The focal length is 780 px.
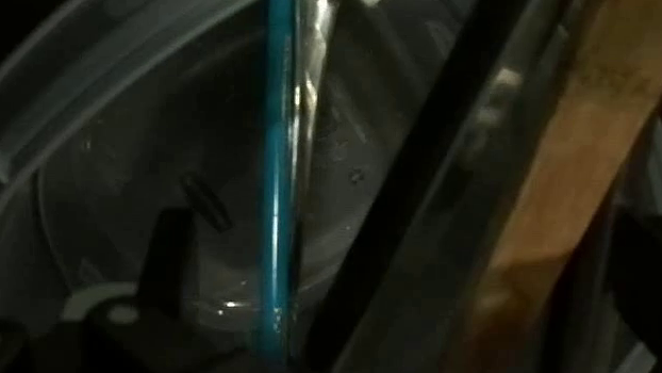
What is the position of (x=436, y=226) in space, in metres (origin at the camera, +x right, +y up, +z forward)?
(0.020, -0.007, 0.150)

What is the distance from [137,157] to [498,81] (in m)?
0.134

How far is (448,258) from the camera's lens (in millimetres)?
155

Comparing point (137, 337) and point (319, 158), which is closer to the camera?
point (137, 337)

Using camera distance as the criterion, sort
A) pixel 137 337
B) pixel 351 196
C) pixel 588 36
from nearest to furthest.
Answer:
pixel 137 337 → pixel 588 36 → pixel 351 196

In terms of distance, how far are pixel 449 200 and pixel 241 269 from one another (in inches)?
5.01

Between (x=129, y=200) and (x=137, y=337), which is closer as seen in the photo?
(x=137, y=337)

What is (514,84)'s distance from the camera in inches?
5.43

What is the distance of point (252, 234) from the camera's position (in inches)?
10.14

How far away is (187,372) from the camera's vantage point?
9.4 centimetres

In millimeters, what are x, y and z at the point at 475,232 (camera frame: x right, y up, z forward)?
(27, -9, 153)

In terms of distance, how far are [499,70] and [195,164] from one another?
0.427ft

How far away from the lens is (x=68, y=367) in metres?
0.110

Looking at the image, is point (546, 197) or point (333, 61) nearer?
point (546, 197)

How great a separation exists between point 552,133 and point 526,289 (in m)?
0.032

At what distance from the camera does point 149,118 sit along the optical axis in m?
0.233

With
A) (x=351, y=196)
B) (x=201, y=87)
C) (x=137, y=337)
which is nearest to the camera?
(x=137, y=337)

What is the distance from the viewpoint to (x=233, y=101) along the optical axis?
0.237 m

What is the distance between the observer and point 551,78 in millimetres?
136

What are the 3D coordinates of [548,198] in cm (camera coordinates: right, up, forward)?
(3.8, -0.2, 14.4)

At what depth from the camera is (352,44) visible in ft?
0.784

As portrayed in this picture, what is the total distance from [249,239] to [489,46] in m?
0.140

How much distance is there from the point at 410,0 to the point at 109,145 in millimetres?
101
